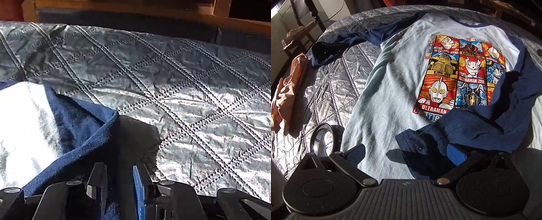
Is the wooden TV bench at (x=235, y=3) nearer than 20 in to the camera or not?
nope
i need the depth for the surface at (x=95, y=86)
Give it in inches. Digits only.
11.1
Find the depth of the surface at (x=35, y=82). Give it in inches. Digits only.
11.3
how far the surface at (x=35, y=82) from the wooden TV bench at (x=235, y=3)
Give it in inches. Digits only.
26.7
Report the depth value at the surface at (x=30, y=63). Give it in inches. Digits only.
11.9
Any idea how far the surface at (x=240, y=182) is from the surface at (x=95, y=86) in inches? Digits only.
6.5
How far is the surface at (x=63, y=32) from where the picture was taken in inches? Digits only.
14.2
